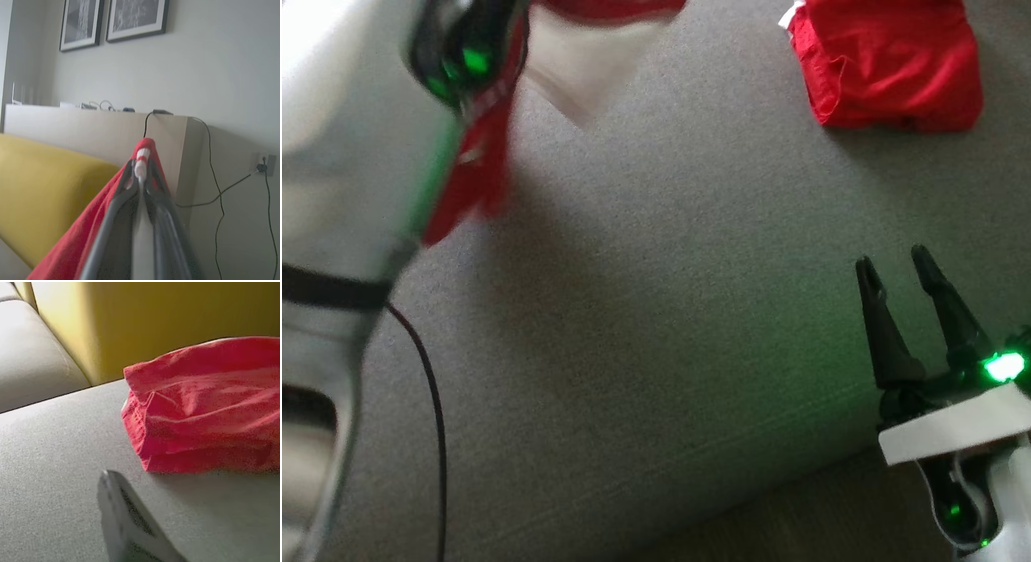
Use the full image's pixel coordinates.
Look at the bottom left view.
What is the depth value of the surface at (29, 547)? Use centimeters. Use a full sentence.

Relative to the camera, the surface at (29, 547) sits at a depth of 27.5 cm.

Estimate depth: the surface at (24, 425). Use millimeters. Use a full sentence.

Seen from the camera, the surface at (24, 425) lies at a depth of 440 mm.

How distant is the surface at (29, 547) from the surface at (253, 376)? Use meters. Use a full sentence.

The segment joining the surface at (253, 376) and the surface at (29, 547) has a length of 0.228 m.

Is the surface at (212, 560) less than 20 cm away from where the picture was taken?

no

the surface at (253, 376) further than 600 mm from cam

no

